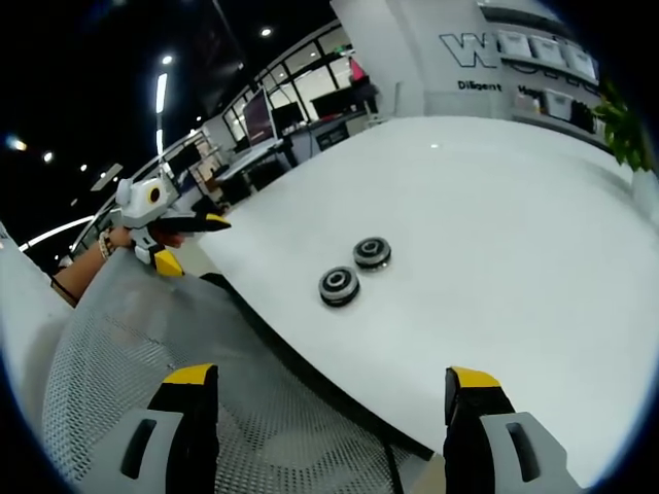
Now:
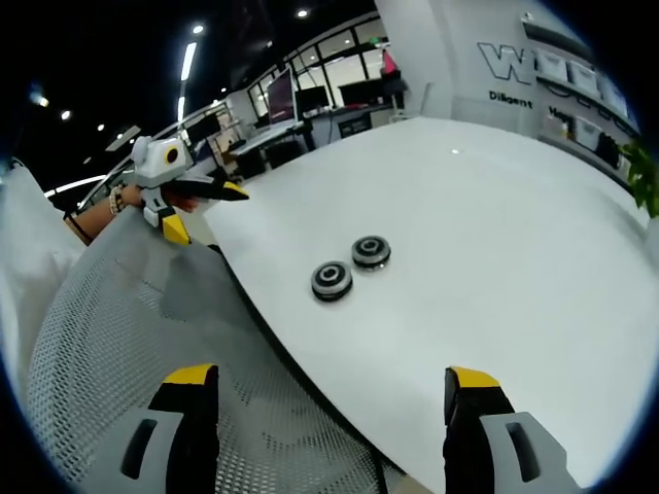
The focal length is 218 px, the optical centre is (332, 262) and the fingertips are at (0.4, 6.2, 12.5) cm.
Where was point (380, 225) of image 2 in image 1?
[375, 228]
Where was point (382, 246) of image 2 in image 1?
[382, 246]
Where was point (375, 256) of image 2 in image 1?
[376, 257]
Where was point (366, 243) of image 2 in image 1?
[366, 245]
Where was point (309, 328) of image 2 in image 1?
[322, 335]
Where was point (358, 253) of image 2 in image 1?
[360, 256]
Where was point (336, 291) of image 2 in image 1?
[344, 296]
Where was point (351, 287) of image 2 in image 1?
[359, 290]
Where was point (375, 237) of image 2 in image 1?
[374, 238]
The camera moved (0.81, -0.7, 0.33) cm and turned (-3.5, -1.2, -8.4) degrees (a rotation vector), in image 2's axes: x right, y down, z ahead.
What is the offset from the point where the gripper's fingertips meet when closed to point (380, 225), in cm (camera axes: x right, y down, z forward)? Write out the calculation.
Same point in image 1: (375, 228)
Lens distortion: small
Corrected for the turn = (375, 228) rotated by (3.5, 1.2, 8.4) degrees = (386, 221)
Parallax in x = 386 - 380 = 6 px, too small to triangulate
Depth ~ 29.0 cm
Right of the camera ~ 6.6 cm
Down from the camera ~ -4.9 cm
From the fingertips = (right, down, depth) - fingertips = (6.6, -4.9, 29.0) - (0.4, 6.2, 12.5) = (6.2, -11.1, 16.5) cm
Between the fingers? no
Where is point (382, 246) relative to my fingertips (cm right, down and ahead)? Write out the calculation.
Same point in image 1: (382, 246)
Lens distortion: small
Corrected for the turn = (382, 246) rotated by (3.5, 1.2, 8.4) degrees = (390, 240)
Parallax in x = 390 - 382 = 8 px, too small to triangulate
Depth ~ 23.0 cm
Right of the camera = (x - centre x) * depth / focal length = (382 - 332) * 23.0 / 218 = 5.3 cm
Down from the camera = (y - centre y) * depth / focal length = (246 - 262) * 23.0 / 218 = -1.7 cm
From the fingertips = (right, down, depth) - fingertips = (5.3, -1.7, 23.0) - (0.4, 6.2, 12.5) = (4.9, -7.9, 10.5) cm
Between the fingers? no
